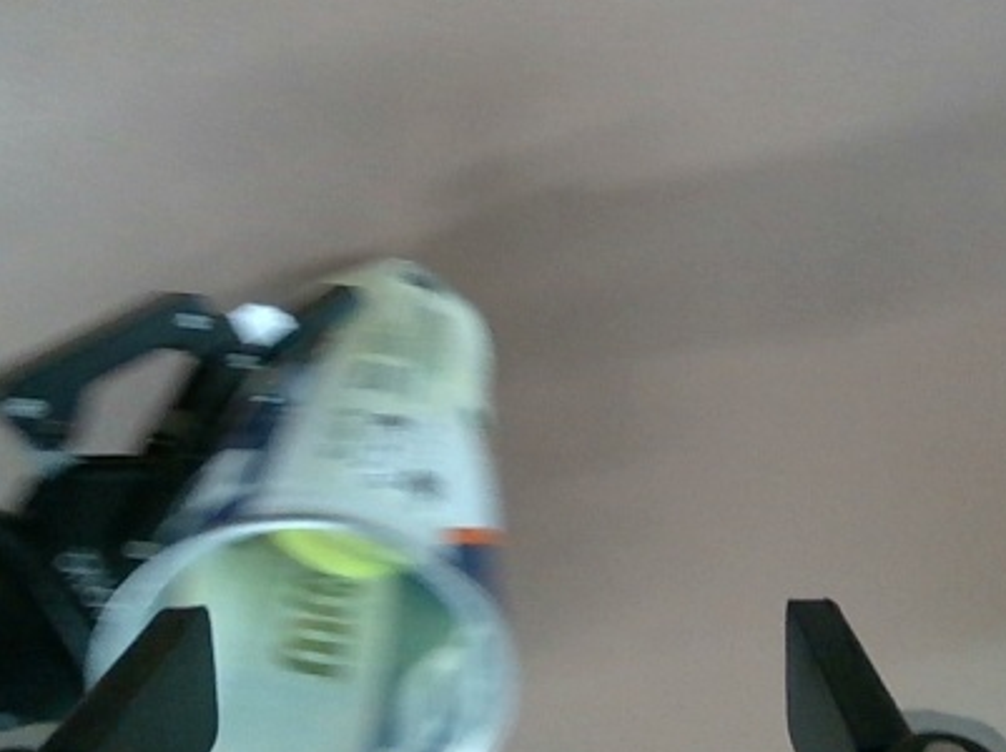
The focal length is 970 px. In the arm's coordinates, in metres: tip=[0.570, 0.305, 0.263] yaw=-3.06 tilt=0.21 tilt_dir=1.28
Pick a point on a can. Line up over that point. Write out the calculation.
Can: pixel (312, 487)
Where the gripper would land: (580, 221)
Offset right in the picture ≈ -0.045 m
Offset up in the picture ≈ 0.001 m
Picture right, in the arm's axes = (cos(yaw), sin(yaw)) = (cos(-3.06), sin(-3.06)) = (-0.997, -0.082)
Picture up, in the arm's axes = (-sin(yaw), cos(yaw)) = (0.082, -0.997)
Move = offset right × picture right + offset up × picture up = -0.045 × (-0.997, -0.082) + 0.001 × (0.082, -0.997) = (0.045, 0.003) m
Target = tip + move = (0.570, 0.305) + (0.045, 0.003) = (0.615, 0.308) m
Length of the move = √(0.045² + 0.003²) = 0.045 m
Already lined up (within 0.02 m)? 0.045 ≥ 0.02, so no
